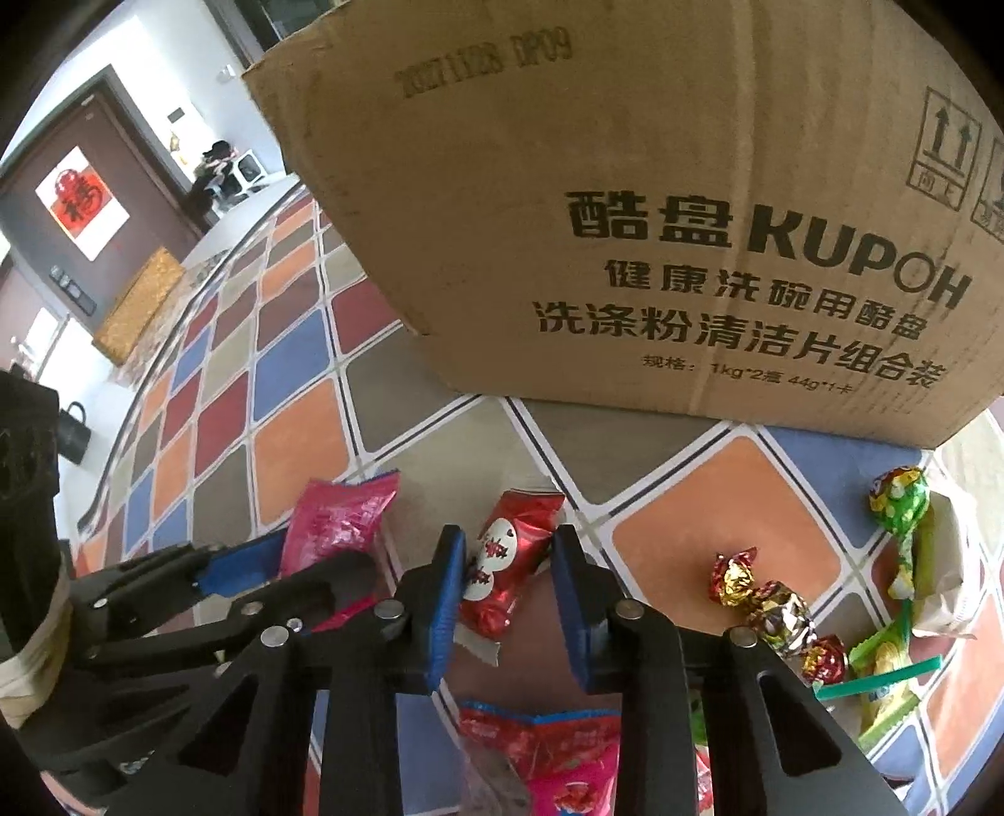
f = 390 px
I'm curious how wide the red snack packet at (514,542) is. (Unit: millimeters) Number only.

17

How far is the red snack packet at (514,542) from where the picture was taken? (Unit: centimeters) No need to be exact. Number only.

11

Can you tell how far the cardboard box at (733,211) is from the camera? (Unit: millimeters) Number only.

56

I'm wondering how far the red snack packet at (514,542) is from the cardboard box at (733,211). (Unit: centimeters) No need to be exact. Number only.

10

